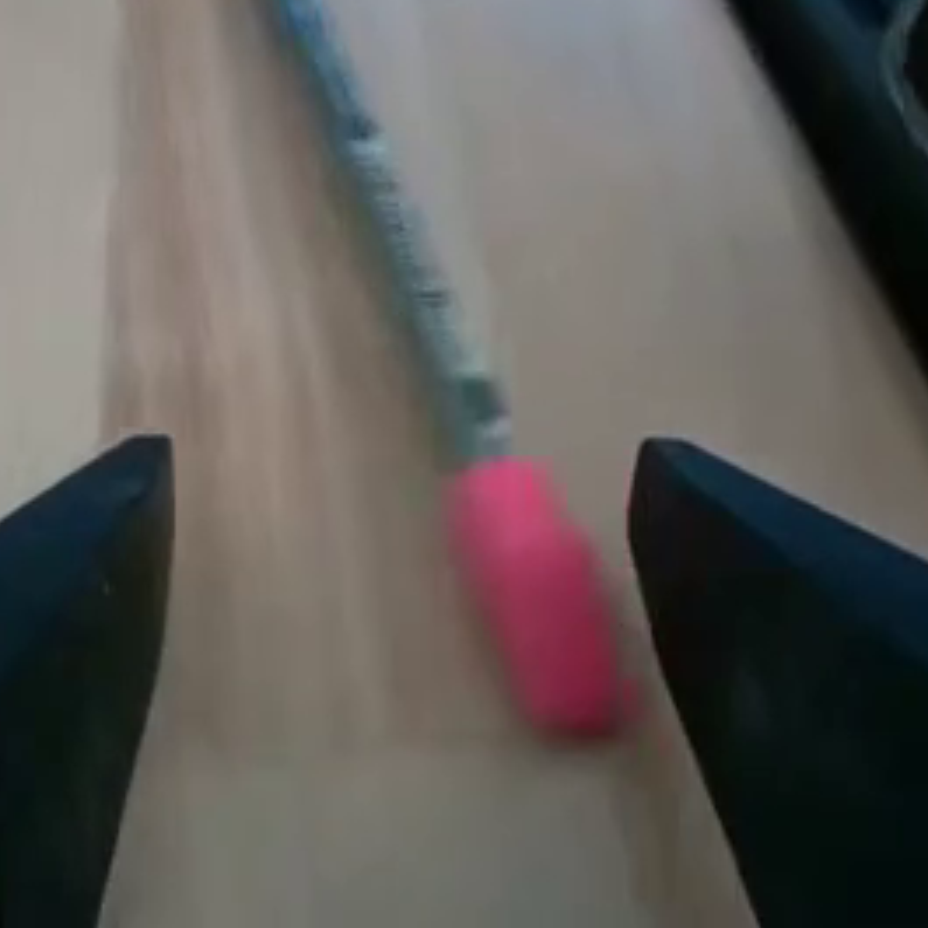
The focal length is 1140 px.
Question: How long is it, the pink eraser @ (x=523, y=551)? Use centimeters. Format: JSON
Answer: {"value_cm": 2.7}

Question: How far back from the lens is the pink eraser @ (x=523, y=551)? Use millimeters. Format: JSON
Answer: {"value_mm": 108}

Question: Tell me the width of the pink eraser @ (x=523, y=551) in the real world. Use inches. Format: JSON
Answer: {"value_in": 0.5}

